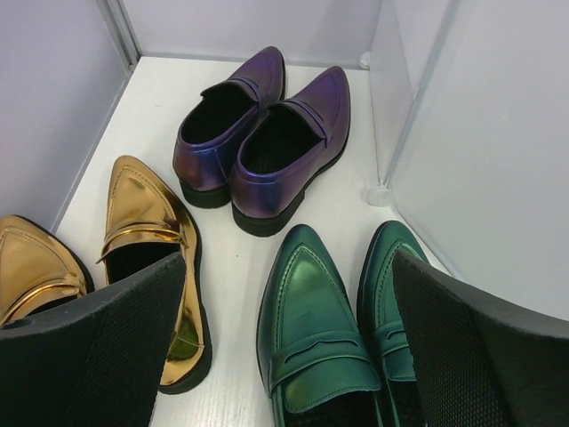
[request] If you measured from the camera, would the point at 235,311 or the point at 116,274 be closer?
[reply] point at 116,274
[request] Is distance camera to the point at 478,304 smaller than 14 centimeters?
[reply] yes
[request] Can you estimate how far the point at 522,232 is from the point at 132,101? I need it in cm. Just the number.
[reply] 56.3
